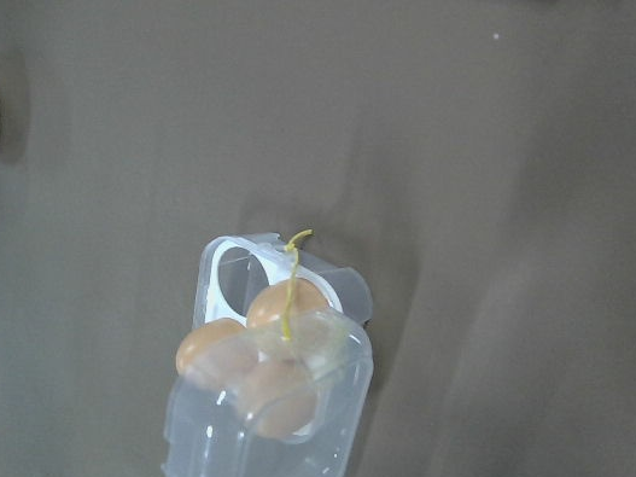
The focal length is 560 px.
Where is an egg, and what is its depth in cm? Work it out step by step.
Location: (275, 383)
Opposite edges: (272, 437), (281, 360)
Size in pixels = sqrt((281 - 272)^2 + (437 - 360)^2) = 78 px
True size ≈ 2.8 cm
Distance = focal length * true size / size in pixels = 560 * 2.8 / 78 = 20.1 cm
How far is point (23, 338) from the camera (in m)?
0.594
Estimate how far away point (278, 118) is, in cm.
32.0
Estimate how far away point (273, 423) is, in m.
0.202
